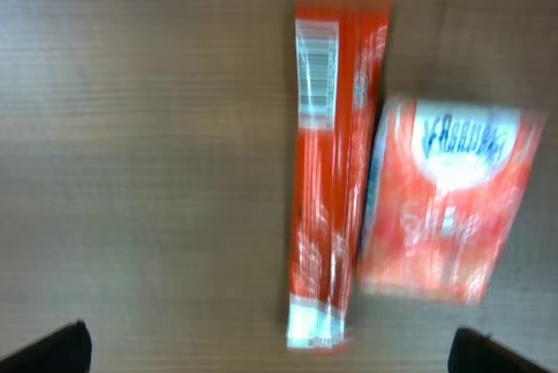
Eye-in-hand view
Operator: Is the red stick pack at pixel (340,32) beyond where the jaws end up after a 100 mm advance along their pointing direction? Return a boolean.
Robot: false
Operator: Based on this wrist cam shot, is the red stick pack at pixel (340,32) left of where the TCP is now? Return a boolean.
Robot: false
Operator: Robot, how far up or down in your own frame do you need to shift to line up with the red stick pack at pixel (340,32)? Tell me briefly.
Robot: Approximately 72 mm up.
